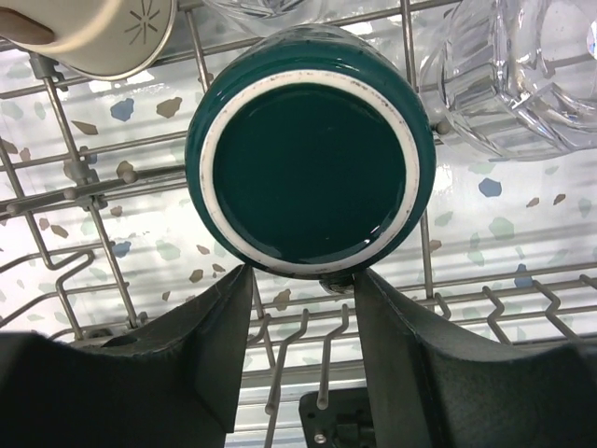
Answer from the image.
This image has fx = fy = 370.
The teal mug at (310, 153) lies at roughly 11.2 cm from the camera.
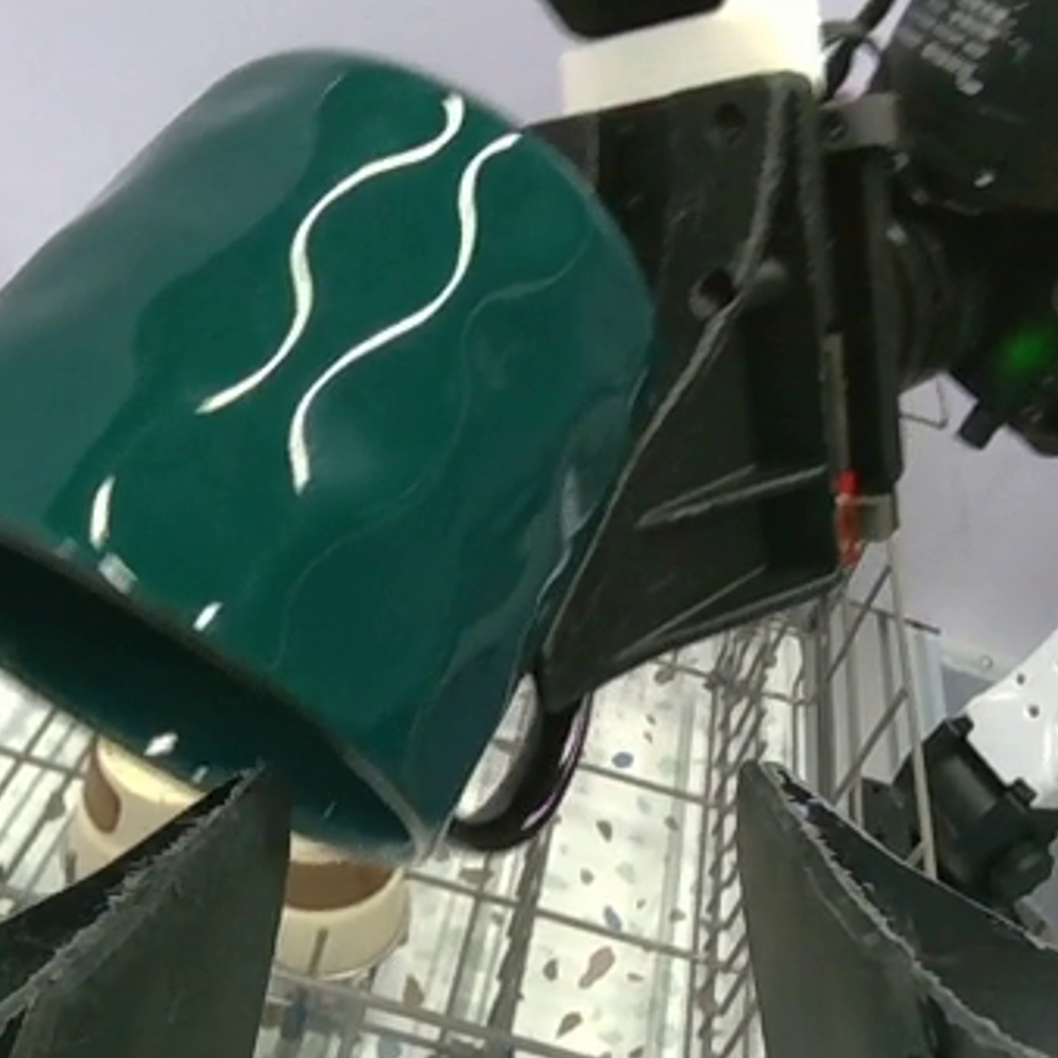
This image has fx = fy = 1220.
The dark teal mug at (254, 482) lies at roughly 12.6 cm from the camera.
